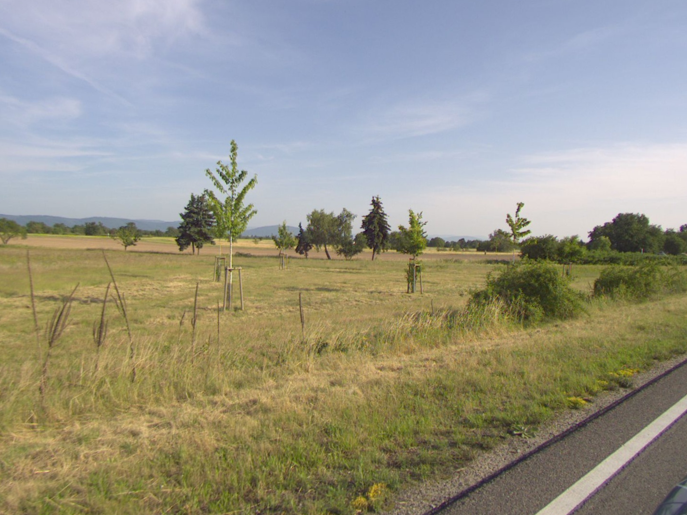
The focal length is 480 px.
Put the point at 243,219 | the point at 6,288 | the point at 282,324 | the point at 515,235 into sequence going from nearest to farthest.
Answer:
1. the point at 282,324
2. the point at 243,219
3. the point at 6,288
4. the point at 515,235

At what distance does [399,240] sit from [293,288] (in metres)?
5.84

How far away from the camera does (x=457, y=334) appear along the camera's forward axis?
11.7m

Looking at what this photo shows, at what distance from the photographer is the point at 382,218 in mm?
71604

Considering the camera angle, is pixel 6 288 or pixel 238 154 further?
pixel 6 288

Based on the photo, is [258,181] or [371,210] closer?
[258,181]

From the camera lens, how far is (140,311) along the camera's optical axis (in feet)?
47.4

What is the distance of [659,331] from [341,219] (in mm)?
63033

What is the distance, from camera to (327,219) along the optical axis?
68986 millimetres

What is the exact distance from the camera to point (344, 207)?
7227 centimetres

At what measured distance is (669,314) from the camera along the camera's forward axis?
12.5 meters

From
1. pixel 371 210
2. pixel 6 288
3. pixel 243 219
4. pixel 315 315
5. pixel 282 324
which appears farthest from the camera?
pixel 371 210

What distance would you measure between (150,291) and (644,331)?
18.2 m

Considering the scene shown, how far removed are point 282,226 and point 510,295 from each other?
29.5 m

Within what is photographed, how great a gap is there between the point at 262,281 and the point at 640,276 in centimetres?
1868

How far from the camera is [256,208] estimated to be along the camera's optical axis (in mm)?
17152

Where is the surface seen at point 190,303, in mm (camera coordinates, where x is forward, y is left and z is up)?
(17523, 5757, -1644)

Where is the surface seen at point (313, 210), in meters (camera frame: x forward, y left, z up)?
(70.24, 4.56, 6.75)

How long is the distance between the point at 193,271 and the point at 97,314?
19.0 meters

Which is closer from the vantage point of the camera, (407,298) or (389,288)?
(407,298)

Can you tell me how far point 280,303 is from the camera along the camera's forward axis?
17930mm

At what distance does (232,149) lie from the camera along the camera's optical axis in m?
16.3

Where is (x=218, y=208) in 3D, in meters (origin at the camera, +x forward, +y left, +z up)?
(15.69, 4.18, 1.59)
